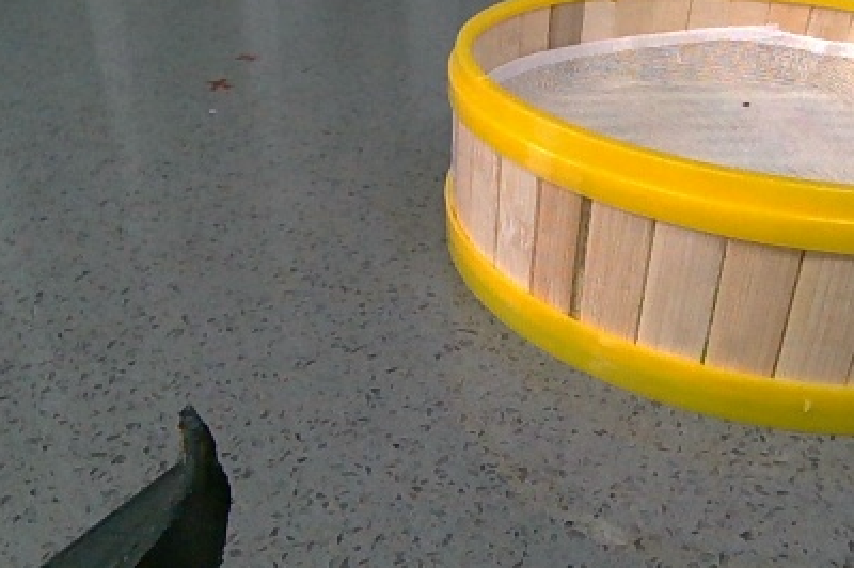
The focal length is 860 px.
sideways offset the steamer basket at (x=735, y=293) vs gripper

The off-center distance of the steamer basket at (x=735, y=293) from the gripper centerline is 0.048 meters right.

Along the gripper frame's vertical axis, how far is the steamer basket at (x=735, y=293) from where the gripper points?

The TCP, moving up or down in the gripper's own frame to center on the steamer basket at (x=735, y=293), needs to go 0.031 meters down.

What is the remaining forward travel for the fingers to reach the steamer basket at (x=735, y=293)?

The forward distance from the fingertips along the gripper's axis to the steamer basket at (x=735, y=293) is 0.100 meters.

